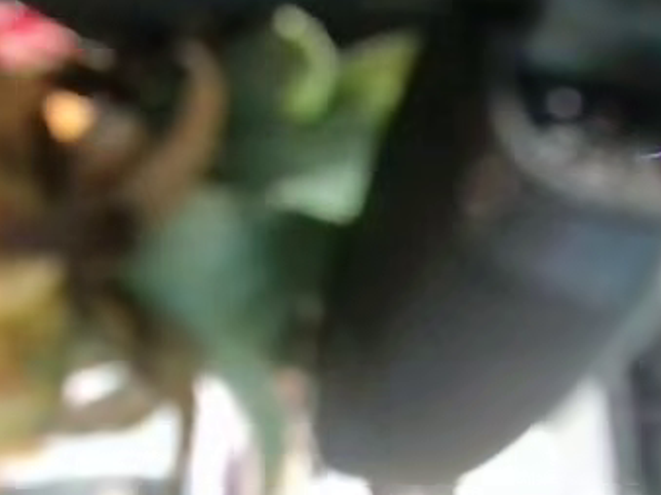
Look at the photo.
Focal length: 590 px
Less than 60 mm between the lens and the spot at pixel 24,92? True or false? False.
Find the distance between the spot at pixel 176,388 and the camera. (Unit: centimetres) About 8.0 cm.
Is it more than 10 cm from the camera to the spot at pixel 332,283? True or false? False.
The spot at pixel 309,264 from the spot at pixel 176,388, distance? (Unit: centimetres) About 2.5 cm.
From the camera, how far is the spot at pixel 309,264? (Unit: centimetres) About 8.0 cm.
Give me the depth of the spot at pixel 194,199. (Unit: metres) About 0.075 m.
